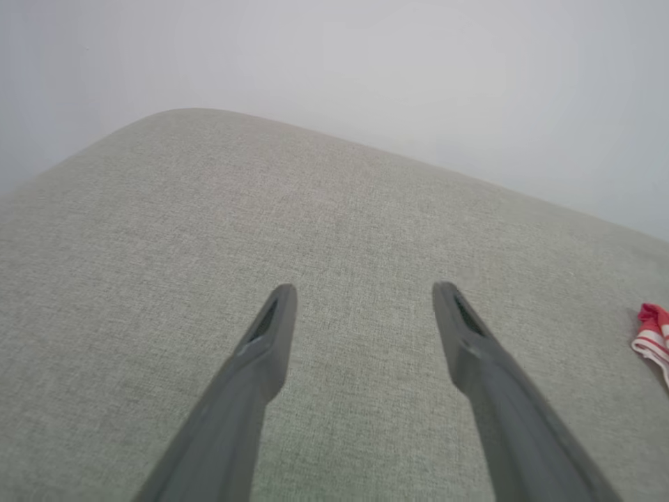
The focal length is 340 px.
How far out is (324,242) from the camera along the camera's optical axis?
258mm

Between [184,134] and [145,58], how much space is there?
0.986ft

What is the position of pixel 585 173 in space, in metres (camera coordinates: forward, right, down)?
(0.536, 0.426, -0.131)

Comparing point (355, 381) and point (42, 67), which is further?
point (42, 67)

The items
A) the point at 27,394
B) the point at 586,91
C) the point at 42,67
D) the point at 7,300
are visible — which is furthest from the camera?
the point at 42,67

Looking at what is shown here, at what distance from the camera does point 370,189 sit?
327 millimetres

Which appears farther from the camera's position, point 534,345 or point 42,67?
point 42,67

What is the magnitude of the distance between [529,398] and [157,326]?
187mm

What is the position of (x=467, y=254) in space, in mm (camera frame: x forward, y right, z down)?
(272, 109, 2)

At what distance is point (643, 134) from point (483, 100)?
0.26m

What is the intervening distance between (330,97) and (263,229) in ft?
1.19

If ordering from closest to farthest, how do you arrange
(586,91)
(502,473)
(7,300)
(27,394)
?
(502,473) → (27,394) → (7,300) → (586,91)

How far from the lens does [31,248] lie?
0.23 metres

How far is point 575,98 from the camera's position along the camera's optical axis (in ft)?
1.54

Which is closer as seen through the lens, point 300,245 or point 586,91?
point 300,245

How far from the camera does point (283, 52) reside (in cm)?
51.0

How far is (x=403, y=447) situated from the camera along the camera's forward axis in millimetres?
165

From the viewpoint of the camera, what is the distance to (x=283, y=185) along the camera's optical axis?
0.31 metres

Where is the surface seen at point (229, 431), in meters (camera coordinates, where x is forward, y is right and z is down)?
(0.068, -0.020, 0.035)

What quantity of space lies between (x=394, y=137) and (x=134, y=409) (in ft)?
1.69

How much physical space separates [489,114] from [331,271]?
43.1 centimetres

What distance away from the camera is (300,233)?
263 mm

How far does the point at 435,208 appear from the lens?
0.32 m
